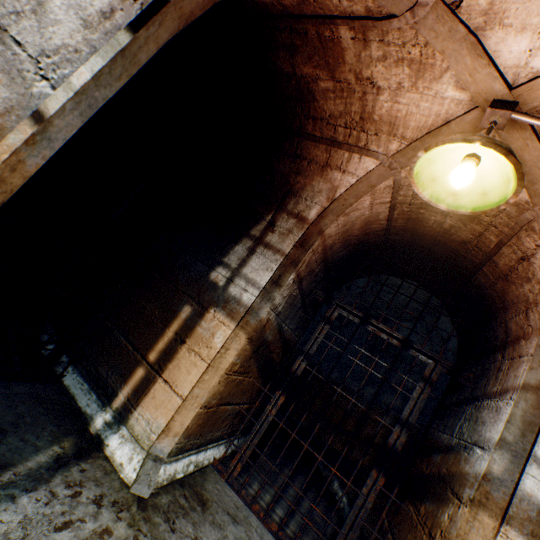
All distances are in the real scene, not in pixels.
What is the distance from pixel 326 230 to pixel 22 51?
85.7 inches

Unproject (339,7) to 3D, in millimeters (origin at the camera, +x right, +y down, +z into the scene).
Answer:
(344, -1298, 1333)

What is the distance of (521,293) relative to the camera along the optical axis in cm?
198

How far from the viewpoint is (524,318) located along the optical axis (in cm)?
193

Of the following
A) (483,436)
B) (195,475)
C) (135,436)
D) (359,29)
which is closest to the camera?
(359,29)

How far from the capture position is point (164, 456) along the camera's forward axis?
2078 millimetres

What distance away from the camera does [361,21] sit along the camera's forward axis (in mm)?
1360

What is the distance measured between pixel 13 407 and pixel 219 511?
1757mm

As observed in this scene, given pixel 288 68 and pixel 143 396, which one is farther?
pixel 143 396

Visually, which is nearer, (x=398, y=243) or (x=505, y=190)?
(x=505, y=190)

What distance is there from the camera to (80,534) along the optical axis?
142 centimetres

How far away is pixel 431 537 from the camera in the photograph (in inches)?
67.5

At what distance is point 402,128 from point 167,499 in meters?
3.15

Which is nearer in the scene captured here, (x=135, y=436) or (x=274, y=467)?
(x=135, y=436)

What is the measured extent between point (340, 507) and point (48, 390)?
401 cm

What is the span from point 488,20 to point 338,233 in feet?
5.40

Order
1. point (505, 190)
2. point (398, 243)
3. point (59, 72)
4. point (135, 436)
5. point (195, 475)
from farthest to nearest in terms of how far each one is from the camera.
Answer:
point (398, 243) → point (195, 475) → point (135, 436) → point (505, 190) → point (59, 72)

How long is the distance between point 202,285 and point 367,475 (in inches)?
145

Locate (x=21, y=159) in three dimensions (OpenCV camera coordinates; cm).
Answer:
(-65, -29, 71)

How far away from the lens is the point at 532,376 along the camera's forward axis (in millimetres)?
1656

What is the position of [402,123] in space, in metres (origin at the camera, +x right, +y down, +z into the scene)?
(0.89, -0.99, 1.82)

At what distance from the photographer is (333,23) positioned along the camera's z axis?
4.76 ft

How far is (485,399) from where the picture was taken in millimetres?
2039
